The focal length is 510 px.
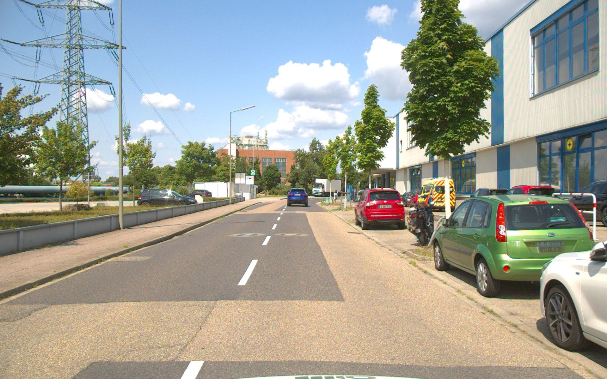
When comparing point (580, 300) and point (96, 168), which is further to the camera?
point (96, 168)

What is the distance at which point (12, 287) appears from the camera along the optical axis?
319 inches

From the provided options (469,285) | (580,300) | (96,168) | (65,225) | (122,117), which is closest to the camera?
(580,300)

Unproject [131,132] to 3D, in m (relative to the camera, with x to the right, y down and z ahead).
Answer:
(-9.11, -2.64, 26.29)

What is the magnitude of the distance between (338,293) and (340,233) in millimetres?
12327

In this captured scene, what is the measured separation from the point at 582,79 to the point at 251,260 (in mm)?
17248

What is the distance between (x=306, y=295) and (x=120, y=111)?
13457mm

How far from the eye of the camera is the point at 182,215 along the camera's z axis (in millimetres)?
29070

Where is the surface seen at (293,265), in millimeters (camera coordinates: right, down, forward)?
(-307, 1563, 10557)

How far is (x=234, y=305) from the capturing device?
6.98 meters

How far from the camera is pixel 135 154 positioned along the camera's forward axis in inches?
1026

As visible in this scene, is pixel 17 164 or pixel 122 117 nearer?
pixel 17 164

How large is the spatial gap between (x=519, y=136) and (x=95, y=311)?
2554cm

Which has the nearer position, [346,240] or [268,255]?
[268,255]

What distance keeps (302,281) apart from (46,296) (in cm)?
398

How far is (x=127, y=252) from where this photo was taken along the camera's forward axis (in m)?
13.2

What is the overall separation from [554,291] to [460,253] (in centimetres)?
341

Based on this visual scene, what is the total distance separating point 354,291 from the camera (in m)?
7.99

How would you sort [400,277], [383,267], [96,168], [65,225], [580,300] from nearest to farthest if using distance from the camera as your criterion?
[580,300]
[400,277]
[383,267]
[65,225]
[96,168]

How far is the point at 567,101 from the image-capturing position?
22.5m

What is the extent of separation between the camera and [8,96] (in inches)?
621

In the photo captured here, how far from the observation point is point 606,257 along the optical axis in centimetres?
458

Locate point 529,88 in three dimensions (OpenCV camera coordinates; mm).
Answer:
(11415, -4846, 26416)
